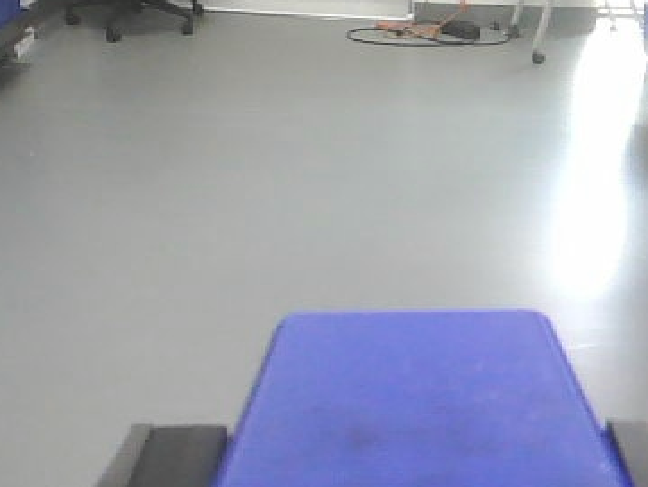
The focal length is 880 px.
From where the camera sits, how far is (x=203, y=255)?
2226 millimetres

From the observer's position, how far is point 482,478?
0.085 m

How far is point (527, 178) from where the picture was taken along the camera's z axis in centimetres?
258.4

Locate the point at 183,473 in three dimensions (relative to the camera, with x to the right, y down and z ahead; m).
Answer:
(-0.015, 0.025, 0.098)

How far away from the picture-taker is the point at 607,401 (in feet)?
5.542

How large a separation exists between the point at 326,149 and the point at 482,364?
270.0 centimetres

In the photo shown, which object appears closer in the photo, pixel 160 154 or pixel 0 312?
pixel 0 312

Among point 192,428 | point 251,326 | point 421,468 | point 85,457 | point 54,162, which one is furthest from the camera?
point 54,162

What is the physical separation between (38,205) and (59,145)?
0.405 m

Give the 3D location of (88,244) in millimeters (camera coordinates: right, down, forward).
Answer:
(-582, 2, 2294)

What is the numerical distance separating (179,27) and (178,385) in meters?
2.549

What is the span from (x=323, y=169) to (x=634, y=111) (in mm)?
1182

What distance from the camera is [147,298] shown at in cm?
206.6

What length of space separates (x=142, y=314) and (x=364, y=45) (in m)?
2.095

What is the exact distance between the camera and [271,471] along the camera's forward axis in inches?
3.48

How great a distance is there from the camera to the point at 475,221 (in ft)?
7.729

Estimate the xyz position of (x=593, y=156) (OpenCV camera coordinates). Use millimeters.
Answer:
(842, -273, 2715)

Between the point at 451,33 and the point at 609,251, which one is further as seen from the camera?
the point at 451,33

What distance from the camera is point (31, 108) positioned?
3.119 meters

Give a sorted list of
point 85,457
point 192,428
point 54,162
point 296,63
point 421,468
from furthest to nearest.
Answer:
point 296,63
point 54,162
point 85,457
point 192,428
point 421,468

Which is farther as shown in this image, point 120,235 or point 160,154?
point 160,154

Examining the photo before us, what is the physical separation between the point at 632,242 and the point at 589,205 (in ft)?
0.733

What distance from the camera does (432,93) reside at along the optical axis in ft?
10.595
